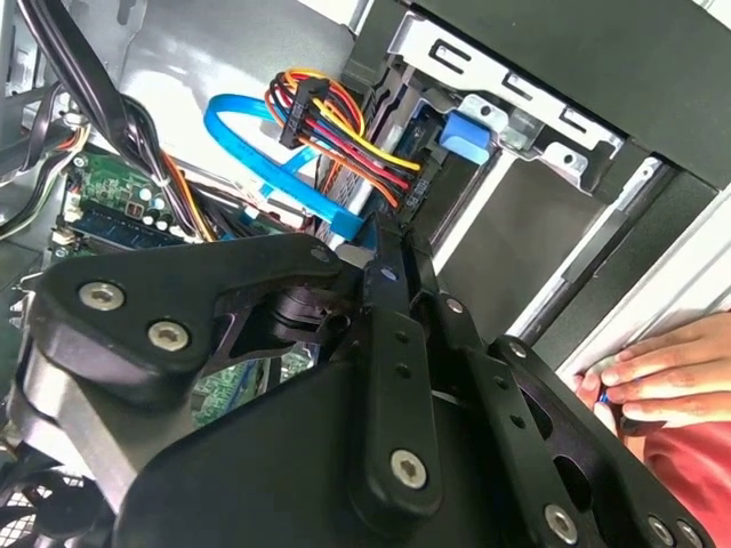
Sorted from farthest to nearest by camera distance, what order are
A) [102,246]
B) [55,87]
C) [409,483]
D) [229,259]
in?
[102,246] → [55,87] → [229,259] → [409,483]

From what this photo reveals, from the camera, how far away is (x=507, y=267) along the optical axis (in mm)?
240

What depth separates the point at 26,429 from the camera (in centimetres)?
7.5

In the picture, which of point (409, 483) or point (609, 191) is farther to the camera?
point (609, 191)

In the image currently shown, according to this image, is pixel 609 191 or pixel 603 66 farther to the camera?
pixel 609 191

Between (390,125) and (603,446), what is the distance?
125 mm

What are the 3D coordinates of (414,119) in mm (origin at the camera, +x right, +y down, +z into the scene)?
(18, -54, 161)

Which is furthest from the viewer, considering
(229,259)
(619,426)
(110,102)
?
(619,426)

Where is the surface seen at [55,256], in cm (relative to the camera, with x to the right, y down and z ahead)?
(-21.8, -1.1, 31.8)

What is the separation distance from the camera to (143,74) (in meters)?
0.280

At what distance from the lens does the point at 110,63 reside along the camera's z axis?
22.1 cm

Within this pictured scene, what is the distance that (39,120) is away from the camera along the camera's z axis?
211mm

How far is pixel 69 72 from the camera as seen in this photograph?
0.162m

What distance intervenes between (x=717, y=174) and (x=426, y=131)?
0.321 ft

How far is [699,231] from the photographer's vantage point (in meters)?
0.371

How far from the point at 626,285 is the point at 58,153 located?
31.6cm

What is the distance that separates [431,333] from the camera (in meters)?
0.118

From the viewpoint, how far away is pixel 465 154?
0.508ft

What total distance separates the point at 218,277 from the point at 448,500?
0.055 m

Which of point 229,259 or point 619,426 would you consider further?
point 619,426

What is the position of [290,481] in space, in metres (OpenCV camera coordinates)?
(-0.010, 0.029, 0.061)

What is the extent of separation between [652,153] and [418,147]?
0.077 meters

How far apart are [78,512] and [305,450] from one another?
357 millimetres
